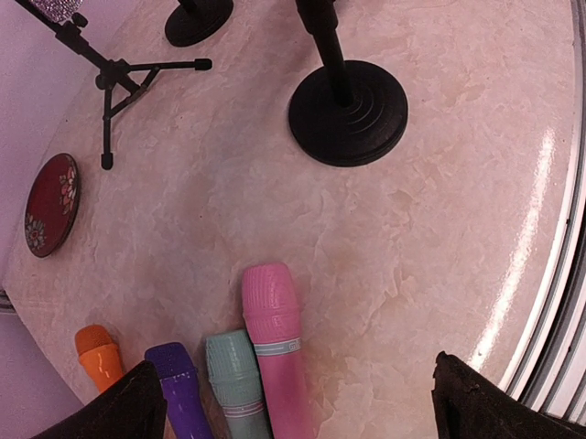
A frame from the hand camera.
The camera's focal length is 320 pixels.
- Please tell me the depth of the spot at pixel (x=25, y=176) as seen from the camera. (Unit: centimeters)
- Measured from the camera, the spot at pixel (x=25, y=176) is 42.8 centimeters away.
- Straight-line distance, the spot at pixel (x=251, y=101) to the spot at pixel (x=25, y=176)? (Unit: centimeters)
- The real-world distance between the spot at pixel (x=251, y=101) and the spot at pixel (x=25, y=176) is approximately 44.1 centimeters.
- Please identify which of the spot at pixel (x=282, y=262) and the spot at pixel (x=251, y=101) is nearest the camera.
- Out of the spot at pixel (x=282, y=262) and the spot at pixel (x=251, y=101), closest to the camera is the spot at pixel (x=282, y=262).
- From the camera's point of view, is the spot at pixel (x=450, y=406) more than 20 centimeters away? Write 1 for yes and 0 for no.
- 0
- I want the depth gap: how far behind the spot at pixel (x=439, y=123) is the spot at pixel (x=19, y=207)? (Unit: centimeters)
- The depth gap between the spot at pixel (x=439, y=123) and the farther spot at pixel (x=19, y=207) is 17.1 centimeters.
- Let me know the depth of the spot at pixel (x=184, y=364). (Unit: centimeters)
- Along the camera's viewing axis, the spot at pixel (x=184, y=364) is 25.6 centimeters out.
